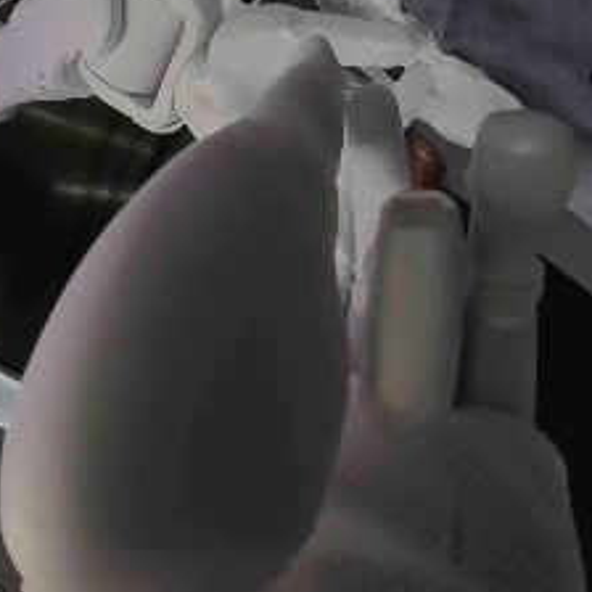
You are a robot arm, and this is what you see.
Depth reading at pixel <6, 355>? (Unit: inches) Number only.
47
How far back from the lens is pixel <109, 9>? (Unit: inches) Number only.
7
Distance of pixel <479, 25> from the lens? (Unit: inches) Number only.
6
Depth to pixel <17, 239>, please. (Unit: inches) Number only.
40
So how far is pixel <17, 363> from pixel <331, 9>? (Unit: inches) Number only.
63
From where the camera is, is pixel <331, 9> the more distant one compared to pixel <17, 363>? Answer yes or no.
No.
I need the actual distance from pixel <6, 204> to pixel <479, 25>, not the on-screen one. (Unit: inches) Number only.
53
